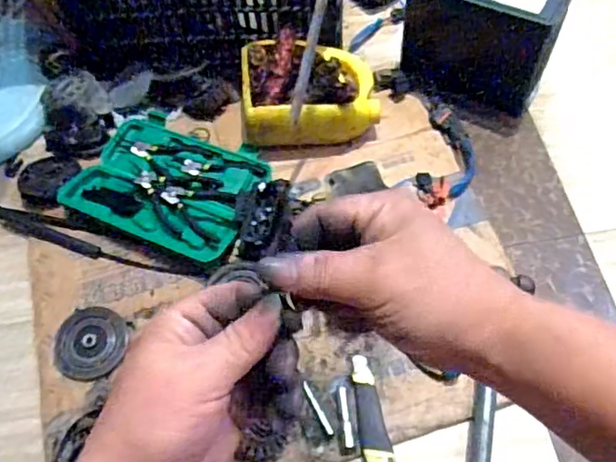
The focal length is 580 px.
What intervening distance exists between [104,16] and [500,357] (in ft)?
3.329

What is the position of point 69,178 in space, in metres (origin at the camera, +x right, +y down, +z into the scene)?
(-0.399, -0.088, 0.963)

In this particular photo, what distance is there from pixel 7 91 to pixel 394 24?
2.495 ft

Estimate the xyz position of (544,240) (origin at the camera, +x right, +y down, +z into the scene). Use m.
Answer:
(0.368, 0.014, 0.896)

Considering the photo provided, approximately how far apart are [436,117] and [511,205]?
21.1 cm

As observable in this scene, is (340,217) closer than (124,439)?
No

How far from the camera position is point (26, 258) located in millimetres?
938

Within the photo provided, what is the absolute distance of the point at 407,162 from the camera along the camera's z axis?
0.949 m

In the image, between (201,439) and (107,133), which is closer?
(201,439)

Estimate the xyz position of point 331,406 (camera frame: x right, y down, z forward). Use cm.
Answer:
(3.1, 23.2, 76.4)

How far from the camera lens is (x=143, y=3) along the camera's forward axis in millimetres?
1025

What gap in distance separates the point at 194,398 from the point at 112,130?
86.6 cm

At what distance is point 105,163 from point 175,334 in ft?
2.549

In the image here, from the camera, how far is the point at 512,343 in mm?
260

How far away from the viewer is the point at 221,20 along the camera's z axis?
1.012 metres

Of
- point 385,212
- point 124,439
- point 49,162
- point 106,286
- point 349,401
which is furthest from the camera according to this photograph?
point 49,162

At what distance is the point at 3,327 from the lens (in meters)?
0.881

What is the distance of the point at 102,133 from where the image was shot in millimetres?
1030

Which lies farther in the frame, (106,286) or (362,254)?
(106,286)

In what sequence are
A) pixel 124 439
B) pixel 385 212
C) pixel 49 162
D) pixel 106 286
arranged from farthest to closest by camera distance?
pixel 49 162 > pixel 106 286 > pixel 385 212 > pixel 124 439

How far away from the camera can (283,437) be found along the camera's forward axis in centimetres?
75.2

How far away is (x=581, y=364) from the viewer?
253 millimetres

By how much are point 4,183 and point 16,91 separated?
0.196 m
